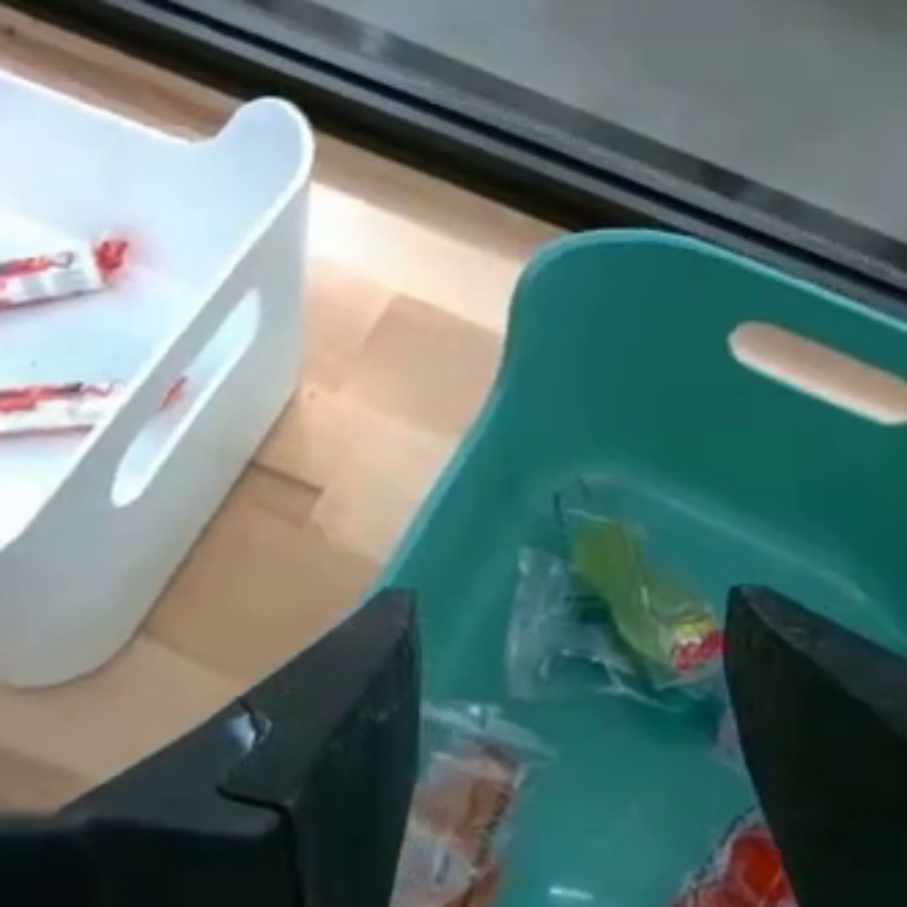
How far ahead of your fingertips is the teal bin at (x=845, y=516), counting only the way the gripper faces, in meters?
0.121 m.

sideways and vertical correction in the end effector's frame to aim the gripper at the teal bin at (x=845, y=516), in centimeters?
Right by 7.7 cm, then down by 3.5 cm.

